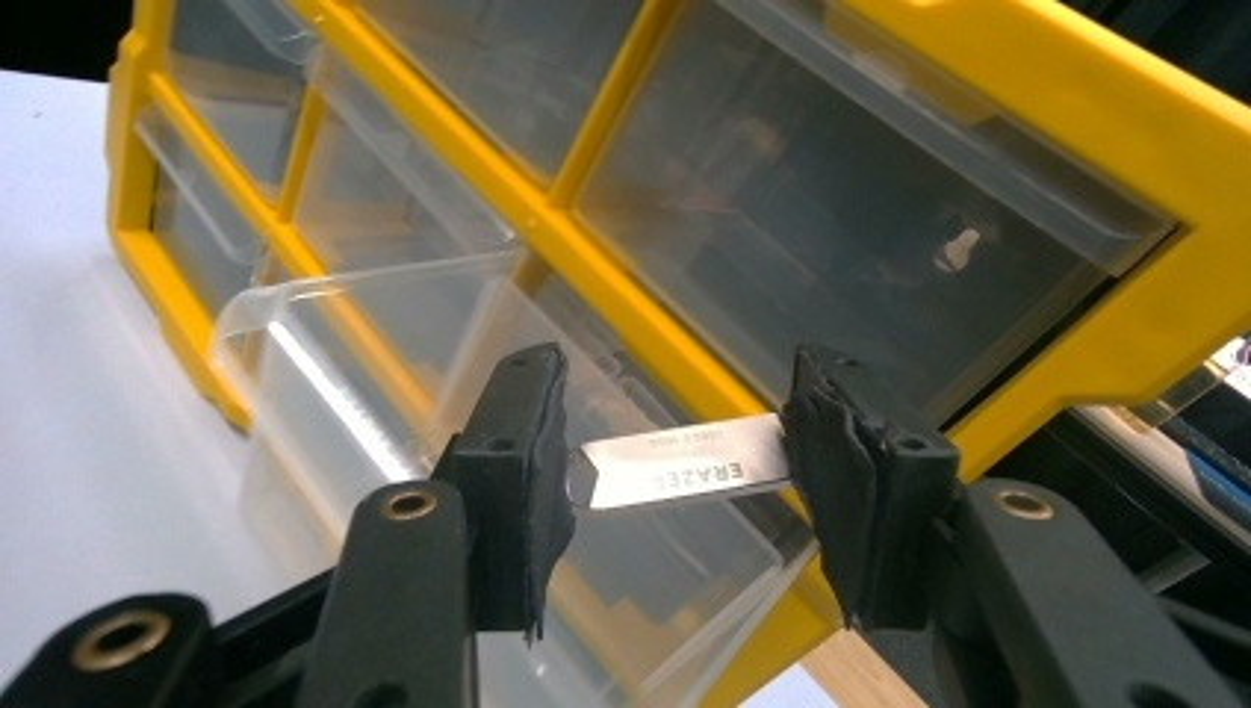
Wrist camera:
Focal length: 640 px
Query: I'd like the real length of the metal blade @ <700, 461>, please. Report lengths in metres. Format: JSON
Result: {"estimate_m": 0.031}
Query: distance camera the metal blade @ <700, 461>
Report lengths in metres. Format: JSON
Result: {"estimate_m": 0.091}
